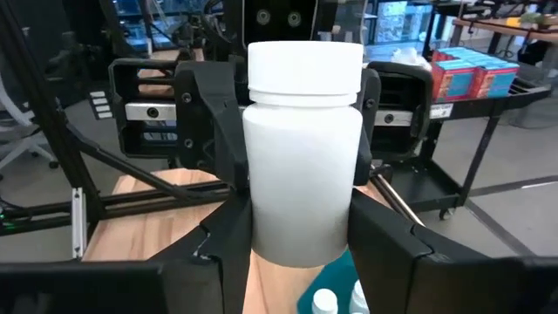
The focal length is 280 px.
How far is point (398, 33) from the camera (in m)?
4.41
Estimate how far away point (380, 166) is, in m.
0.81
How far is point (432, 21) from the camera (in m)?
3.91
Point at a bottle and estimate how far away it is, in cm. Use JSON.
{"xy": [301, 121], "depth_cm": 7.9}
